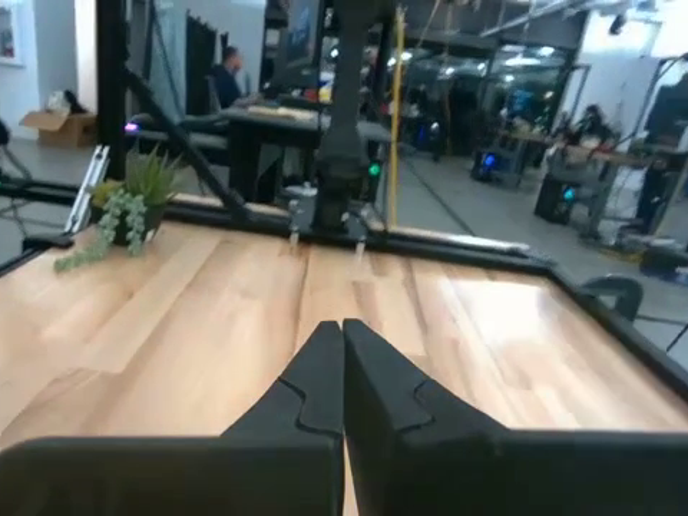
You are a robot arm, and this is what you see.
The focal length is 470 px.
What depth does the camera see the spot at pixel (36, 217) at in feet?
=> 9.9 feet
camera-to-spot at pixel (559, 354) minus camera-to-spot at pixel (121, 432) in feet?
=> 0.8 feet
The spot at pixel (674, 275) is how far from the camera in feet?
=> 13.3 feet
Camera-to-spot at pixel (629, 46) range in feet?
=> 17.6 feet
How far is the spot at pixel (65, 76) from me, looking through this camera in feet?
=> 17.6 feet
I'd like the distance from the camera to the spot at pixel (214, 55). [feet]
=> 17.7 feet
